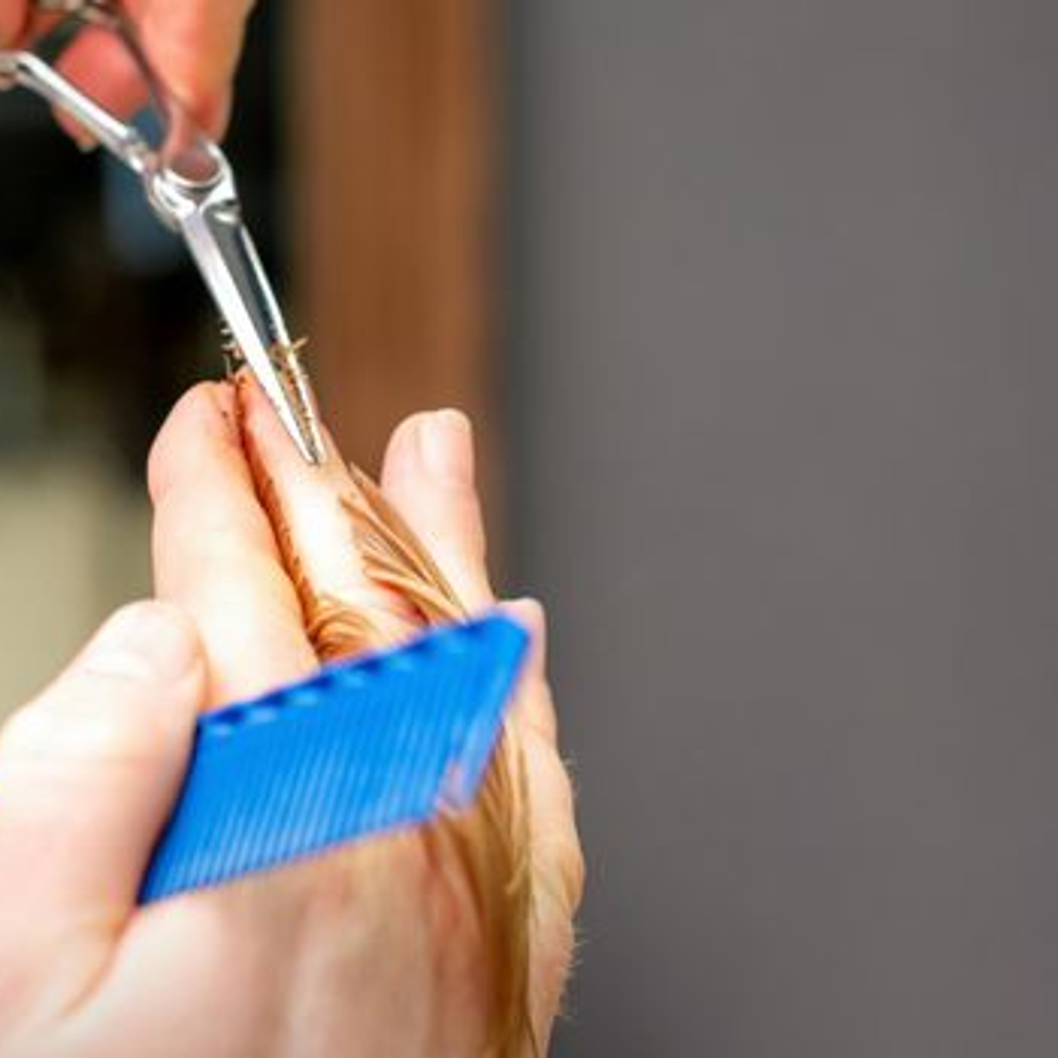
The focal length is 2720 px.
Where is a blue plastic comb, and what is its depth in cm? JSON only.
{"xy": [219, 811], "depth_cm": 48.1}
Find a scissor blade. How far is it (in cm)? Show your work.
Position in the image: (255, 318)
Endpoints: (201, 207), (318, 464)
Apparent size = √((318 − 201)² + (464 − 207)²) = 282 px
Real size ≈ 5.9 cm
Distance = focal length × real size ÷ apparent size = 2720 × 5.9 ÷ 282 = 56.9 cm
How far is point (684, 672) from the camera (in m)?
0.752
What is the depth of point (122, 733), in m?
0.485
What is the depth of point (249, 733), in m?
0.479
